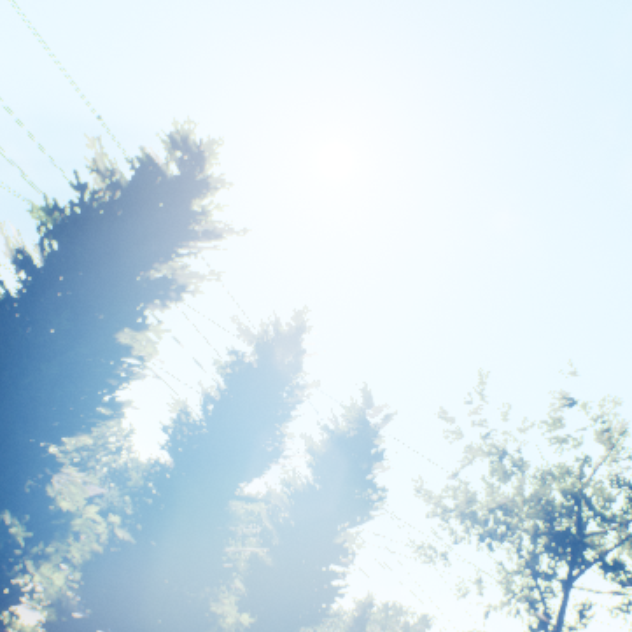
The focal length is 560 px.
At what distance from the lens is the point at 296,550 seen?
666 inches

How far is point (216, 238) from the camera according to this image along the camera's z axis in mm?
13171

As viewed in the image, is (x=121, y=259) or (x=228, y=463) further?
(x=228, y=463)

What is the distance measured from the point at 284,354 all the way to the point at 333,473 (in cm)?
476

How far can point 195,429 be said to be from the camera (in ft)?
45.4

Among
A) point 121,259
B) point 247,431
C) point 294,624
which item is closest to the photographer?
point 121,259

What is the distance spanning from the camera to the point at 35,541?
851cm

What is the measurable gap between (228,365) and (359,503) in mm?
6637

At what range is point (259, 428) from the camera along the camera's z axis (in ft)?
47.4

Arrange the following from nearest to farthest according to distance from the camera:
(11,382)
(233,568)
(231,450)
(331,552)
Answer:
1. (11,382)
2. (231,450)
3. (331,552)
4. (233,568)

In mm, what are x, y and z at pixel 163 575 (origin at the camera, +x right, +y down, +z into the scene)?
(-3495, 5943, 11966)

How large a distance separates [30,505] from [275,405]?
6.25m

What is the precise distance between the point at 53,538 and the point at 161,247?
6.25 metres

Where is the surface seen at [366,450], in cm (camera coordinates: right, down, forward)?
(174, 472, 1882)

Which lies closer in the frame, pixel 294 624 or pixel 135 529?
pixel 135 529

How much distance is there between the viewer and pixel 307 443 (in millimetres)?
19655

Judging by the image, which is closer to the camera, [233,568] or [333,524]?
[333,524]

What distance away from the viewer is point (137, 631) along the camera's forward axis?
11.0 m

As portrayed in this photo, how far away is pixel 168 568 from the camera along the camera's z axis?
41.0ft

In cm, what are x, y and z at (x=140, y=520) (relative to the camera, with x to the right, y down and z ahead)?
(-412, 484, 1248)

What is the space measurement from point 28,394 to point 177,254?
3.94m

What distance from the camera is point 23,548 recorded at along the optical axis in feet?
30.4

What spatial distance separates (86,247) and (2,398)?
10.3 feet
